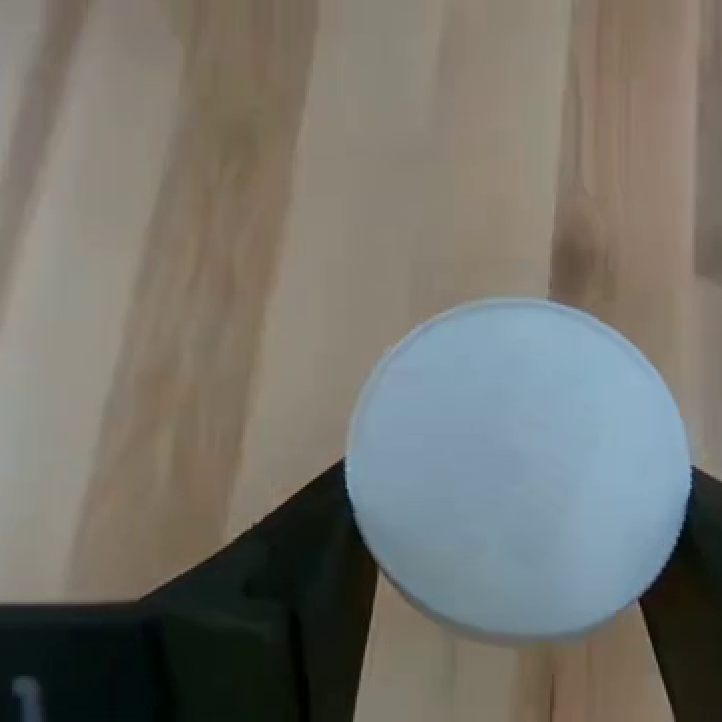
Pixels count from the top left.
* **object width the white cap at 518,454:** 44 mm
